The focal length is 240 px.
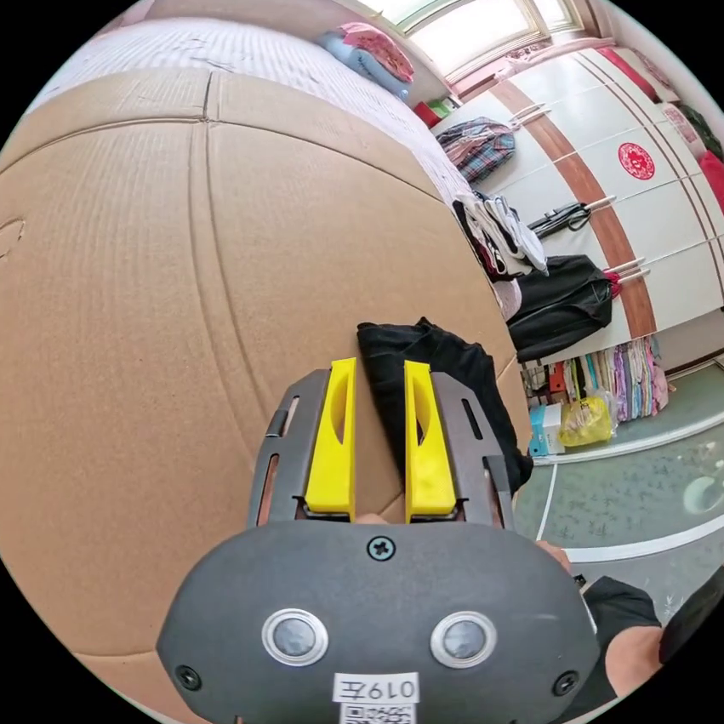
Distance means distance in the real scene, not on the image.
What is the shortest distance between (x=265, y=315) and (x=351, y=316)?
108 mm

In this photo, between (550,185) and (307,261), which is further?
(550,185)

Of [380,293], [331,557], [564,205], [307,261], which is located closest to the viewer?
[331,557]

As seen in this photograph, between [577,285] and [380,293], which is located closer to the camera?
[380,293]

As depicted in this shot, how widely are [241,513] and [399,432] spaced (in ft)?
0.568

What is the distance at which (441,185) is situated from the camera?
0.863m

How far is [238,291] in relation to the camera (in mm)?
208

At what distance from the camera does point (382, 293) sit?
343mm

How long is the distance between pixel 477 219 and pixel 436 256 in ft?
1.751

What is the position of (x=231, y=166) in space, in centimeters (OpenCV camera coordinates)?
(-17.6, -25.7, 22.5)

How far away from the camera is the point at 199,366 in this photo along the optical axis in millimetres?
171

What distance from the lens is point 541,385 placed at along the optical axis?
2.194 m

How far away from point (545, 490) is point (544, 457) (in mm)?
415

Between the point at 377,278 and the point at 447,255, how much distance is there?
12.91 inches

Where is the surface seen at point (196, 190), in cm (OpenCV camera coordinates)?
(-19.0, -19.2, 19.2)

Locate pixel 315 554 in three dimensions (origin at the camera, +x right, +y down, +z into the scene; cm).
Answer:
(-1.1, 4.4, 4.4)

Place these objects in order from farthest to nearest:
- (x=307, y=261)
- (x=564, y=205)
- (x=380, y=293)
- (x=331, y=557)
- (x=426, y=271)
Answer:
(x=564, y=205) → (x=426, y=271) → (x=380, y=293) → (x=307, y=261) → (x=331, y=557)

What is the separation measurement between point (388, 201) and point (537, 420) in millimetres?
2404

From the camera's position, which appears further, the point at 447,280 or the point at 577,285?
the point at 577,285

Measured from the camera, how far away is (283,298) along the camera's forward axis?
0.238 meters

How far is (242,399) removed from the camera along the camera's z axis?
188 millimetres

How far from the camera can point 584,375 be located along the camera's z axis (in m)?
1.750

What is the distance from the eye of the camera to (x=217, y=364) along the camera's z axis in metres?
0.182
